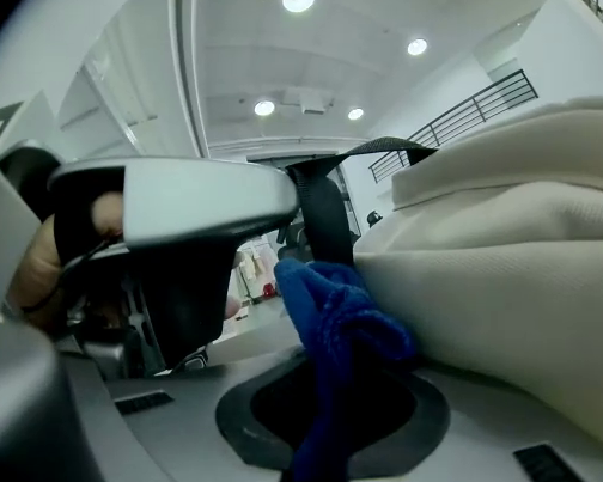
<question>Along the viewing direction, how far away is the point at x=415, y=135? Answer in metres.</question>
<answer>about 4.7 meters</answer>
<question>the point at x=415, y=107 or the point at x=372, y=119 nearer to camera</question>
<answer>the point at x=415, y=107</answer>
<question>please estimate depth for the point at x=467, y=107
Answer in metres.</question>
<answer>about 2.9 meters</answer>
<question>From where the camera stands, is the point at x=354, y=90 or the point at x=259, y=190 closer?</question>
<answer>the point at x=259, y=190</answer>
<question>Quick one: depth of the point at x=367, y=105? Answer in metres.</question>
<answer>about 5.3 meters</answer>
